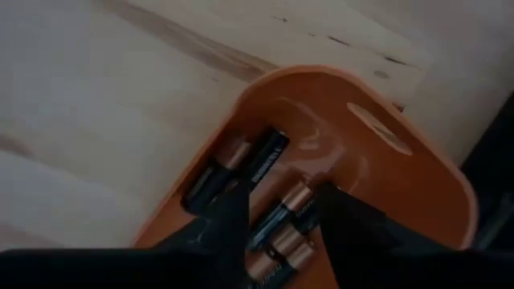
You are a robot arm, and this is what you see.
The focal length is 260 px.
the orange tray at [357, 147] left-right offset from the jaws: 1.6 inches right.
the orange tray ahead of fingertips along the tool axis: 1.2 inches.
